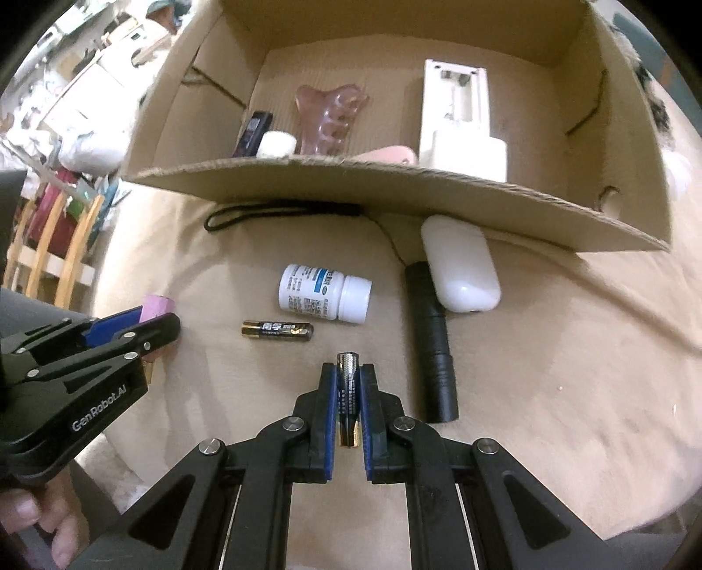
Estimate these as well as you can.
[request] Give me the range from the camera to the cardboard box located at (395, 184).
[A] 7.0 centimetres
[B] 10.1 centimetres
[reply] [B]
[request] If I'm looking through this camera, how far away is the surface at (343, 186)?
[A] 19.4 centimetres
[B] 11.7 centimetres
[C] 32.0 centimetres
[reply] [B]
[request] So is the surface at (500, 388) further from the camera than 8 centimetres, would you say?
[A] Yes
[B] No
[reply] [A]
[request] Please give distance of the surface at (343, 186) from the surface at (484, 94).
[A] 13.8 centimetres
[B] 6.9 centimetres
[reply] [A]
